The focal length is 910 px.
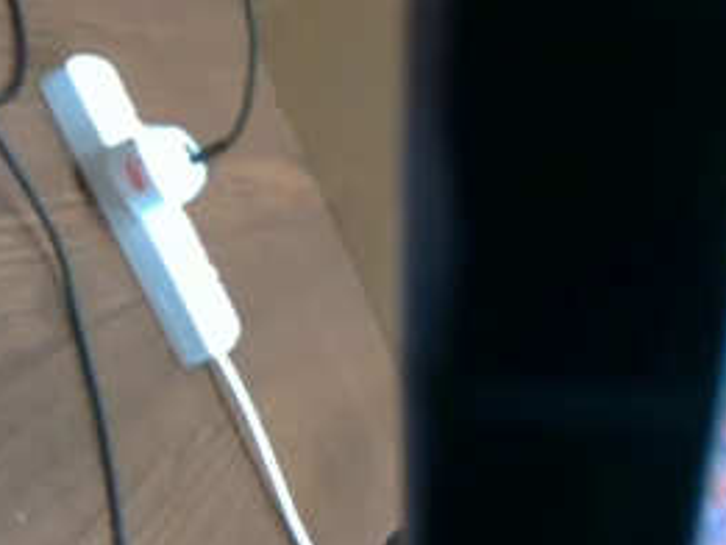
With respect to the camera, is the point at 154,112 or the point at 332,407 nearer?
the point at 154,112

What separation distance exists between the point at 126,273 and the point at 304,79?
46.0 cm

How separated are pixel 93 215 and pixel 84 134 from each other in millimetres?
50

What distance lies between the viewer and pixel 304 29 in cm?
97.2

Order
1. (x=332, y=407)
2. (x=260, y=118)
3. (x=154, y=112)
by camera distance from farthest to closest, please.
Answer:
(x=260, y=118)
(x=332, y=407)
(x=154, y=112)

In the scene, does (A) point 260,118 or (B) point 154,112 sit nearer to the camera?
(B) point 154,112

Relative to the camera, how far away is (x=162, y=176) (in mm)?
561

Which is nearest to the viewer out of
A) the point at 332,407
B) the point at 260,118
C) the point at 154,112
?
the point at 154,112

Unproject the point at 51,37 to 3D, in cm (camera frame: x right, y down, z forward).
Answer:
(-20.1, -15.3, 60.7)

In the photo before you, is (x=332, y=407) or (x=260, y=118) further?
(x=260, y=118)

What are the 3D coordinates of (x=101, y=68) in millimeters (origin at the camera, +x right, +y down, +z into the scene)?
(-166, -131, 596)

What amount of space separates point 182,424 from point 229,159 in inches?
11.59

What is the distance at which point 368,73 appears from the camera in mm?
967

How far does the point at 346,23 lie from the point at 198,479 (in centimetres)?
55.9

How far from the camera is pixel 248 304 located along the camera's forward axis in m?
0.72

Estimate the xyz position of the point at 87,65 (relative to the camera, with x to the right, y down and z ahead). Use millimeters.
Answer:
(-171, -130, 584)

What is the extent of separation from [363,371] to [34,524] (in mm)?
499

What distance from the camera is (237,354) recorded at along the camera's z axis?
0.68 meters

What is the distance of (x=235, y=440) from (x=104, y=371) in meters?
0.13

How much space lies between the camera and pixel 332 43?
3.179 feet

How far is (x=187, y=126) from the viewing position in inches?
29.26

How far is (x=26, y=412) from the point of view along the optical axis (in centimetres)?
45.6

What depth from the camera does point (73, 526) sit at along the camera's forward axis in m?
0.45
